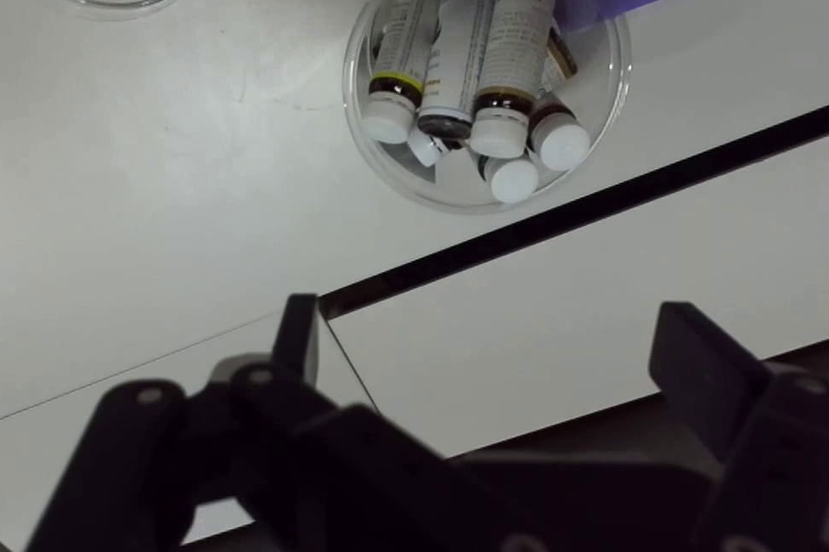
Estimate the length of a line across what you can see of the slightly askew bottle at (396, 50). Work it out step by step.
Physical size ≈ 2.1 cm
Edges: (380, 47), (428, 57)
Apparent size = √((428 - 380)² + (57 - 47)²) = 49 px
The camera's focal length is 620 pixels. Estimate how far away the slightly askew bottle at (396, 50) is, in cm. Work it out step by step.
Depth = focal length · physical size / apparent size = 620 · 2.1 / 49 = 26.6 cm
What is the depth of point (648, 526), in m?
0.083
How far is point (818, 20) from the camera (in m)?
0.323
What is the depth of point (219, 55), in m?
0.322
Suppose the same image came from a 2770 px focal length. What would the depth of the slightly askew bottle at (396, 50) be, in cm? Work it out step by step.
Depth = focal length · physical size / apparent size = 2770 · 2.1 / 49 = 118.7 cm
